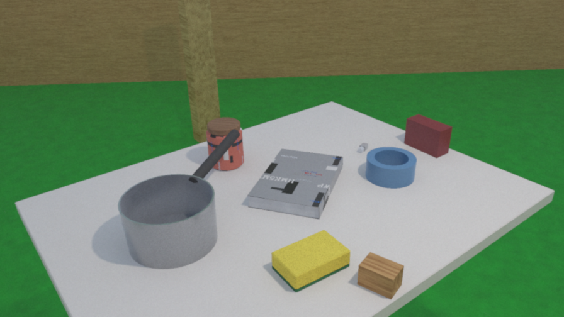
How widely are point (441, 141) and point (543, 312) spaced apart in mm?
990

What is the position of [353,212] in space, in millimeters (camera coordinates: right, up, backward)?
(145, -109, -964)

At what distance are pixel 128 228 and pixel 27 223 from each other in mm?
293

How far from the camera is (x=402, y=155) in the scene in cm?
109.0

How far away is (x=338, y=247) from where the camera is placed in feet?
2.658

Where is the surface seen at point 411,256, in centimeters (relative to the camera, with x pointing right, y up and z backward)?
(23.0, -17.3, -83.9)

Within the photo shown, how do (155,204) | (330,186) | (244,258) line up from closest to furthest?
1. (244,258)
2. (155,204)
3. (330,186)

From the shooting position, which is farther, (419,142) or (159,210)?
(419,142)

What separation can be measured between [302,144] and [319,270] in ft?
1.707

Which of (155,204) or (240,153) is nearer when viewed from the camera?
(155,204)

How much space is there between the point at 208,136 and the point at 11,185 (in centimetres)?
199.4

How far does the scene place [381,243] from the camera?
873 mm

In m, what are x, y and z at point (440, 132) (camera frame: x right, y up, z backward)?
(0.379, 0.062, -1.130)

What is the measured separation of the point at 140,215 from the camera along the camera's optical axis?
3.009 ft

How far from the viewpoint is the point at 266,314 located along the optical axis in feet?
2.385

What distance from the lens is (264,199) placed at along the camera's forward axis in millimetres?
968

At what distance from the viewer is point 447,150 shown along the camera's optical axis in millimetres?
1177

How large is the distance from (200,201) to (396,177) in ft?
1.386

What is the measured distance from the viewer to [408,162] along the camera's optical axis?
1.045 m

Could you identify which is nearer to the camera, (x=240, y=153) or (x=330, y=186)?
(x=330, y=186)

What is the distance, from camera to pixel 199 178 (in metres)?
0.910

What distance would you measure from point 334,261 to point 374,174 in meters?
0.315

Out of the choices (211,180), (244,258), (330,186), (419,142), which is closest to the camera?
(244,258)
